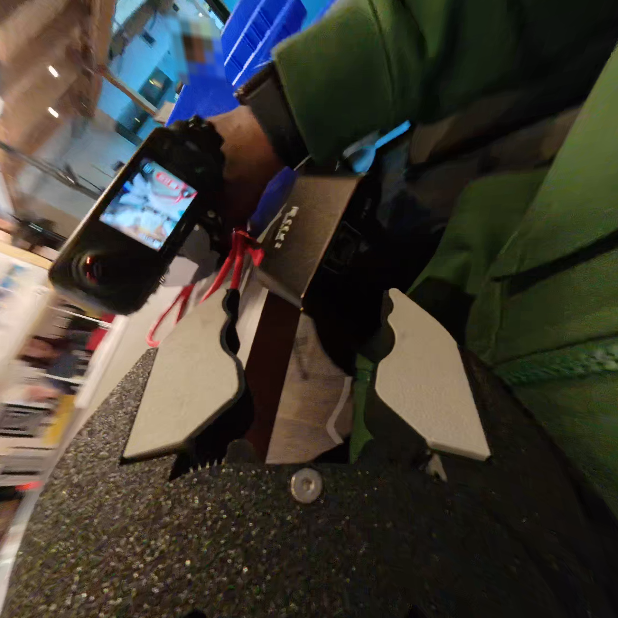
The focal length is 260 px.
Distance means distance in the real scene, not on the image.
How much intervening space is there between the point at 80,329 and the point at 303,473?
2592mm

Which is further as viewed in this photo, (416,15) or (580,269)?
(416,15)

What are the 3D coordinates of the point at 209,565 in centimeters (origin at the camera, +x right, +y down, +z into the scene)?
(-1.5, 4.0, 4.0)

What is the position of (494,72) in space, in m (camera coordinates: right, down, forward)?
(0.119, -0.151, 0.166)

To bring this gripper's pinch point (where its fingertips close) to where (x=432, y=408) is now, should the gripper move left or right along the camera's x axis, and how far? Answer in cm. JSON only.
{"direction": "right", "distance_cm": 3.3}

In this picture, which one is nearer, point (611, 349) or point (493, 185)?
point (611, 349)

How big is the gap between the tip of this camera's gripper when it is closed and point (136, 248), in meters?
0.099

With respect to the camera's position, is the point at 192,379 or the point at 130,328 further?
the point at 130,328

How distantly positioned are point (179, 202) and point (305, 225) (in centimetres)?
7.9

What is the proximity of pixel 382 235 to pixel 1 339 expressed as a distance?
0.781m

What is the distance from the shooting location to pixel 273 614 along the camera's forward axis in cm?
3.6

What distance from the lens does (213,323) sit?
9.8 cm

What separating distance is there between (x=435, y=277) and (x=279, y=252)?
4.71 inches

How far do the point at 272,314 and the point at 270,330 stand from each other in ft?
0.035

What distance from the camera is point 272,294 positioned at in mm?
175

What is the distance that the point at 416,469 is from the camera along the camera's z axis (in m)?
0.065

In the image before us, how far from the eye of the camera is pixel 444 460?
2.26 inches

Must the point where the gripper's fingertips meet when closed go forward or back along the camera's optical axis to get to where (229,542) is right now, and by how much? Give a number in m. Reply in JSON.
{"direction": "back", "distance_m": 0.101}

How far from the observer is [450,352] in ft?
0.281

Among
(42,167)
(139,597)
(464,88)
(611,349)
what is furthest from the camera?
(42,167)

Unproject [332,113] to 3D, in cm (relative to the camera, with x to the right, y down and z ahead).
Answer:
(1.6, -13.4, 17.8)

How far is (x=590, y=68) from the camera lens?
18.4 centimetres

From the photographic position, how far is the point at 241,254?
207 millimetres

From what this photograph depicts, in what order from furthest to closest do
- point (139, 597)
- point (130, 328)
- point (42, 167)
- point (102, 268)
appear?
point (42, 167) > point (130, 328) > point (102, 268) > point (139, 597)

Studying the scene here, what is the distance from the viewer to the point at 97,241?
13.7 cm

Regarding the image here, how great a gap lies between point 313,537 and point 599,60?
322 mm

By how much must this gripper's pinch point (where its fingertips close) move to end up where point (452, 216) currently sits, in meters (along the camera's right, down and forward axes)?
(0.115, -0.064, 0.064)
